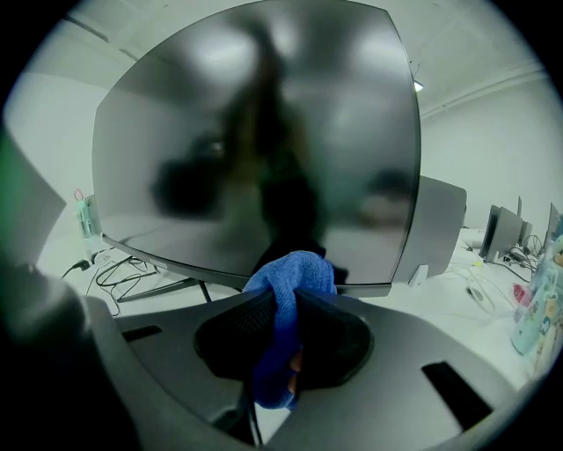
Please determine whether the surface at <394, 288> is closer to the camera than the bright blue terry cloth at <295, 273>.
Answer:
No
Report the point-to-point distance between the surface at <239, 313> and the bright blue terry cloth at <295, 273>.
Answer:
2 inches
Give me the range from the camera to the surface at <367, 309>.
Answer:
2 inches
